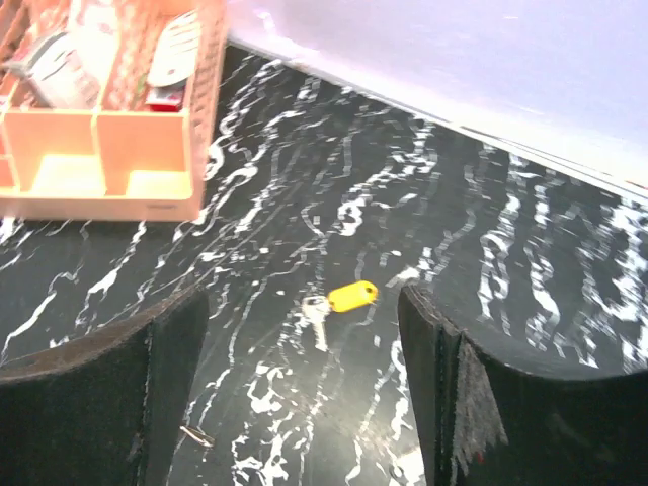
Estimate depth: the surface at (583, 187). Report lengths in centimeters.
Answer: 46.7 centimeters.
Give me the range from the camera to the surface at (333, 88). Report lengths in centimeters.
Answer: 51.6 centimeters.
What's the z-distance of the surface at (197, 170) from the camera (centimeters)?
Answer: 40.7 centimeters.
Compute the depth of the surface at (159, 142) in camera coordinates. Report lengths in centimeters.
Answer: 39.3 centimeters.
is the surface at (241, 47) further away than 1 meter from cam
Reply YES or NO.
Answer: NO.
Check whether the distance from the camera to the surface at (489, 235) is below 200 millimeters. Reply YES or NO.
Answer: NO.
